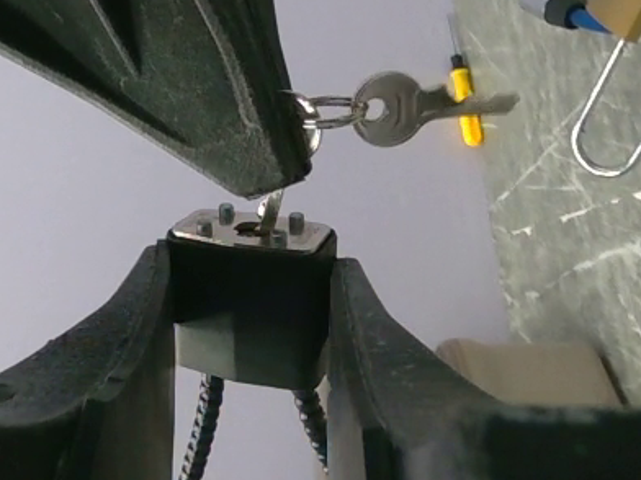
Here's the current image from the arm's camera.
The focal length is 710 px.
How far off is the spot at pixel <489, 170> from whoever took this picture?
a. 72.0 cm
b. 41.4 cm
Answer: a. 72.0 cm
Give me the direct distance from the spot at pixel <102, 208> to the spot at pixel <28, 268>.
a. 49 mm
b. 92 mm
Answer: b. 92 mm
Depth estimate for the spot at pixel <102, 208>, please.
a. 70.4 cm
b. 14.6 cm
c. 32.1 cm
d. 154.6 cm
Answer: a. 70.4 cm
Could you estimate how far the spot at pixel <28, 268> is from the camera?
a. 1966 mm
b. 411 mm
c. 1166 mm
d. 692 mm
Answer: d. 692 mm
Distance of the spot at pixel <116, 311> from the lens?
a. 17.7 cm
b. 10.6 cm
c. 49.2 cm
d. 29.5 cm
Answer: b. 10.6 cm
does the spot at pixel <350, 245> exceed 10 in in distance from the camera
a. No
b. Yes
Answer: b. Yes
